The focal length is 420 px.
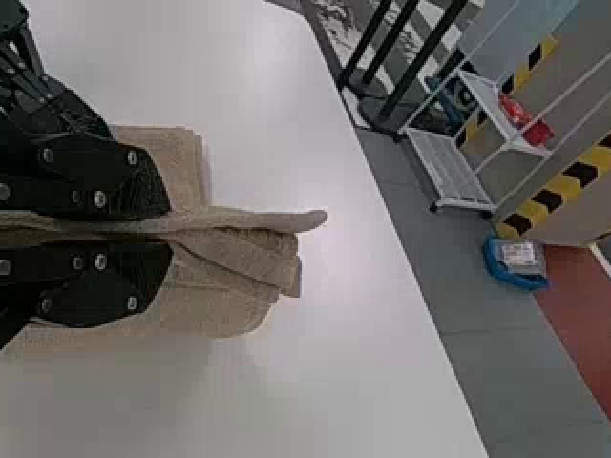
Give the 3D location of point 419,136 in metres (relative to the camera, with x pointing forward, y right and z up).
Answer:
(2.340, 0.644, 0.526)

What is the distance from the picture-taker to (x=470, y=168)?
7.835ft

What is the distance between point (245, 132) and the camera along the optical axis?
524 mm

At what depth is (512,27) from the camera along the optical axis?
2.221 metres

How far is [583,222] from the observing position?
7.293ft

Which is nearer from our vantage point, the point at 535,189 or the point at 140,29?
the point at 140,29

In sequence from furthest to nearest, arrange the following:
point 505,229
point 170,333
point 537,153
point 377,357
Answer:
point 505,229 → point 537,153 → point 377,357 → point 170,333

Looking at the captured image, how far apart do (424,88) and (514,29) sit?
76.4cm

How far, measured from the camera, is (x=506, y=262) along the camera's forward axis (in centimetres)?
194.8

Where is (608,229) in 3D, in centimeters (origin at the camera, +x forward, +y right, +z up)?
(238.0, 177.0, -0.6)

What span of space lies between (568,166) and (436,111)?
1080 mm

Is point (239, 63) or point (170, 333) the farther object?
point (239, 63)

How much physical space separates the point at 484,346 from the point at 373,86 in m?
1.702

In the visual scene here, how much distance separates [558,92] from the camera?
1.986 m

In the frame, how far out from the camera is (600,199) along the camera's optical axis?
2.044m

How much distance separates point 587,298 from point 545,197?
2.257 feet

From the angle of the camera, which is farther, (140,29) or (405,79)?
(405,79)

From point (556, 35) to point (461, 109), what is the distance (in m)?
0.636

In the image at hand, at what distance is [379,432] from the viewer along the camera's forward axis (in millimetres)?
349

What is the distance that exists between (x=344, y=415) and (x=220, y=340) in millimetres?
121

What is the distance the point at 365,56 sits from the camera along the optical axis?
9.611ft

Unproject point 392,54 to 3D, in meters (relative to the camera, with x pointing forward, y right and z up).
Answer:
(3.151, 0.664, 1.339)

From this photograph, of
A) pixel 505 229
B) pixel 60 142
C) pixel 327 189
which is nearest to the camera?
pixel 60 142
